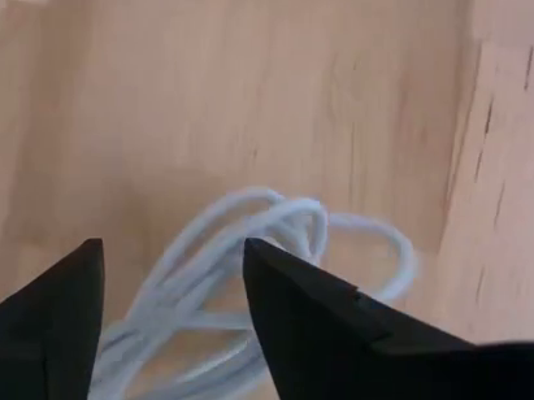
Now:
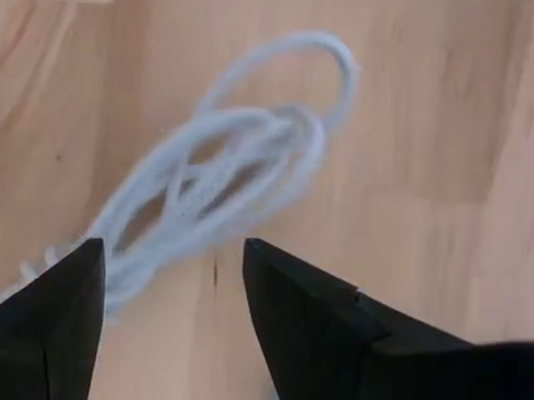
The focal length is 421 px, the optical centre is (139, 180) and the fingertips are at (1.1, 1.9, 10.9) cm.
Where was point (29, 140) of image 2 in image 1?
out of view
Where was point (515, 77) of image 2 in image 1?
[463, 125]
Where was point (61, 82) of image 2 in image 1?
out of view
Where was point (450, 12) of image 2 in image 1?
[403, 53]
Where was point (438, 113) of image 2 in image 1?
[393, 156]
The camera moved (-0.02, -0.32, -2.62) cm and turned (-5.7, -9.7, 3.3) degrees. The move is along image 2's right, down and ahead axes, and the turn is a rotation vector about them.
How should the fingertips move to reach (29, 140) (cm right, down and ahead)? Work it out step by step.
Match in image 1: out of view, so can't triangulate
Depth ≈ 17.7 cm
Right of the camera = (x − centre x) × depth ÷ focal length = (29 − 139) × 17.7 ÷ 421 = -4.6 cm
Down from the camera = (y − centre y) × depth ÷ focal length = (140 − 180) × 17.7 ÷ 421 = -1.7 cm
Offset = (right, down, depth) − fingertips = (-4.6, -1.7, 17.7) − (1.1, 1.9, 10.9) = (-5.7, -3.6, 6.8) cm
If I closed now, would that point be between the fingertips? no
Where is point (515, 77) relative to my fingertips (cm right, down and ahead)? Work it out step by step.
Match in image 1: (463, 125)
Lens distortion: small
Without the rotation = (463, 125) rotated by (5.7, 9.7, -3.3) degrees = (599, 44)
Shift in x = 599 − 515 = 84 px
Pixels from centre = 599 − 139 = 460 px
Depth = (focal length × move right − pixels from centre × move ahead) ÷ shift = (421 × (-0.02) − 460 × (-2.62)) ÷ 84 = (-8.42 − (-1205.2)) ÷ 84 = 1196.78 ÷ 84 = 14.2 cm
Right of the camera ≈ 12.8 cm
Down from the camera ≈ -3.6 cm
Offset = (right, down, depth) − fingertips = (12.8, -3.6, 14.2) − (1.1, 1.9, 10.9) = (11.7, -5.5, 3.3) cm
If I closed now, would that point be between the fingertips? no
